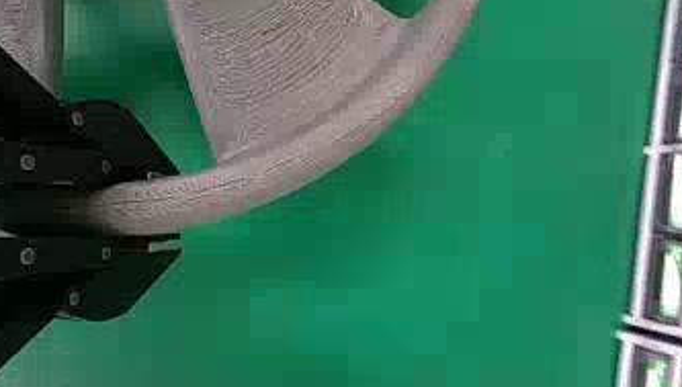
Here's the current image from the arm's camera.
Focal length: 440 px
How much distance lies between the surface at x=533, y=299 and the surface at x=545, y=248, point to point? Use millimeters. roughly 44mm
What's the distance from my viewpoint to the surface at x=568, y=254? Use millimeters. I'd estimate 373mm.
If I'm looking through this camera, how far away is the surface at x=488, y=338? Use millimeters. Looks like 352mm.
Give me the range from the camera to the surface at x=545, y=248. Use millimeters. About 365mm.
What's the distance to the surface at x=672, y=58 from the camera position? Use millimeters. 399mm or so.
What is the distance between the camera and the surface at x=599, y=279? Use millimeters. Roughly 384mm from the viewpoint.
